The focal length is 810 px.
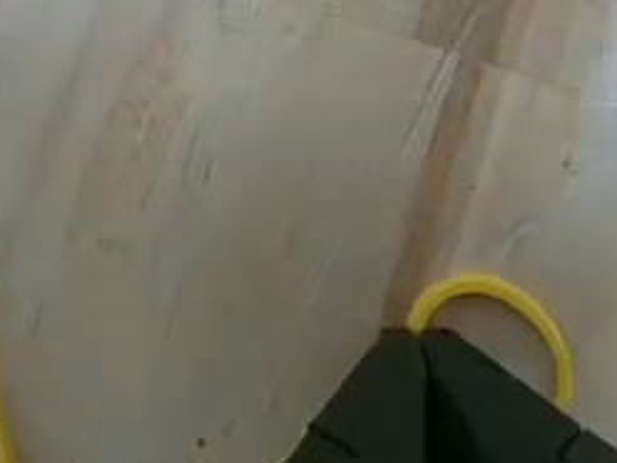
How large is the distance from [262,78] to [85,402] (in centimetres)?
4.8

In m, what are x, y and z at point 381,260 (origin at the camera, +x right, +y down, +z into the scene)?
(0.009, 0.004, 0.101)

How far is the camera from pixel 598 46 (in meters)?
0.094

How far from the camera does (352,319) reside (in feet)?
0.337

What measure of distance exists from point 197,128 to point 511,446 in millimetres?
53

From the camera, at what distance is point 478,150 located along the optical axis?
0.319ft

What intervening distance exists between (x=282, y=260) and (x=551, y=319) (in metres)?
0.035

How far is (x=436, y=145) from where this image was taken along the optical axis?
9.7 cm

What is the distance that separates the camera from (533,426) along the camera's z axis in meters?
0.075

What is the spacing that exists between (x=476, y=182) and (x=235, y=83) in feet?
0.104

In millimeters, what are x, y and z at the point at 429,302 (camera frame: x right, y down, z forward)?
(15, 9, 102)

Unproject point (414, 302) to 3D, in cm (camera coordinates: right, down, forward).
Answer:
(1.4, 0.9, 10.2)

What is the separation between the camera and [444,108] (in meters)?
0.096

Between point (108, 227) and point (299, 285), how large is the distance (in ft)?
0.082

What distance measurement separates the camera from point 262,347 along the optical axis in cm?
10.4

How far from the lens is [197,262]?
4.02 inches

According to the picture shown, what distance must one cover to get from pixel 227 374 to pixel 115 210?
0.083ft

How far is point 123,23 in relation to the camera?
98 millimetres
